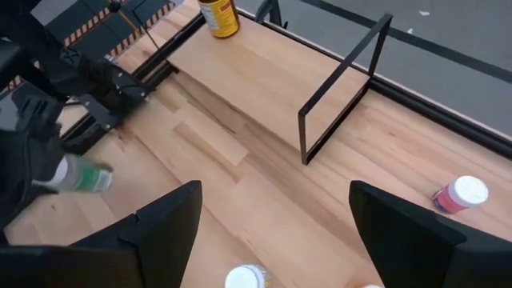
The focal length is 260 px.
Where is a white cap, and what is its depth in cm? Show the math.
Pixel: (468, 192)
Opposite edges: (460, 204), (478, 179)
Apparent size = √((478 − 460)² + (204 − 179)²) = 31 px
True size ≈ 4.0 cm
Depth = focal length × true size / apparent size = 260 × 4.0 / 31 = 33.5 cm
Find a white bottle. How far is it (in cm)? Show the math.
Pixel: (81, 175)
Opposite edges: (72, 155), (72, 191)
Apparent size = 191 − 155 = 36 px
True size ≈ 5.9 cm
Depth = focal length × true size / apparent size = 260 × 5.9 / 36 = 42.6 cm
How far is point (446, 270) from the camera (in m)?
0.06
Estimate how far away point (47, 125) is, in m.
0.35
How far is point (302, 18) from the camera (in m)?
1.85
